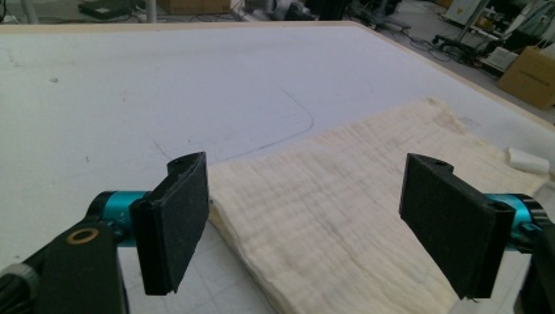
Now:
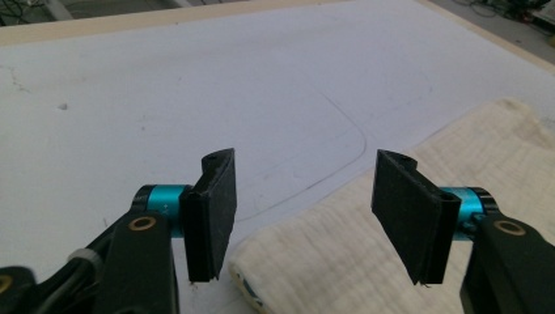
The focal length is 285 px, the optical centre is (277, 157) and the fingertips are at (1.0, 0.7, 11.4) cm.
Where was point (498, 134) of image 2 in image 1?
[420, 120]
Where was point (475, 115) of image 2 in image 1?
[403, 106]
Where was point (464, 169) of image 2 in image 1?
[389, 140]
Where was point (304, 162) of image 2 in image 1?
[259, 131]
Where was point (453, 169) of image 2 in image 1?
[380, 139]
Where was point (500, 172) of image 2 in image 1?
[420, 145]
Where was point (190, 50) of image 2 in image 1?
[169, 50]
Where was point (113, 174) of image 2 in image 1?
[96, 128]
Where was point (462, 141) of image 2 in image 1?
[389, 121]
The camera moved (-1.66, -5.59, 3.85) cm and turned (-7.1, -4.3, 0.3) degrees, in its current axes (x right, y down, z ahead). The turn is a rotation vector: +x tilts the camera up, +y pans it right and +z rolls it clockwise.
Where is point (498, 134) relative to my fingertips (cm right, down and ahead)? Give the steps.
Match in image 1: (420, 120)
Lens distortion: small
Without the rotation = (420, 120) rotated by (7.1, 4.3, -0.3) degrees = (452, 80)
Disparity in y = 80 - 134 = -54 px
Pixels from centre = 80 - 157 = -77 px
Depth = (focal length * move down - pixels from centre * move ahead) / disparity = (285 * (-5.59) - (-77) * 3.85) / (-54) = (-1593.15 - (-296.45)) / (-54) = -1296.7 / (-54) = 24.0 cm
Right of the camera ~ 18.8 cm
Down from the camera ~ -2.0 cm
Offset = (right, down, depth) - fingertips = (18.8, -2.0, 24.0) - (1.0, 0.7, 11.4) = (17.8, -2.7, 12.6) cm
Between the fingers? no
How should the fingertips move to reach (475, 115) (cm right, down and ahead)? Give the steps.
Match in image 1: (403, 106)
Lens distortion: small
Without the rotation = (403, 106) rotated by (7.1, 4.3, -0.3) degrees = (434, 65)
Disparity in y = 65 - 115 = -50 px
Pixels from centre = 65 - 157 = -92 px
Depth = (focal length * move down - pixels from centre * move ahead) / disparity = (285 * (-5.59) - (-92) * 3.85) / (-50) = (-1593.15 - (-354.2)) / (-50) = -1238.95 / (-50) = 24.8 cm
Right of the camera ~ 17.4 cm
Down from the camera ~ -3.6 cm
Offset = (right, down, depth) - fingertips = (17.4, -3.6, 24.8) - (1.0, 0.7, 11.4) = (16.4, -4.3, 13.4) cm
Between the fingers? no
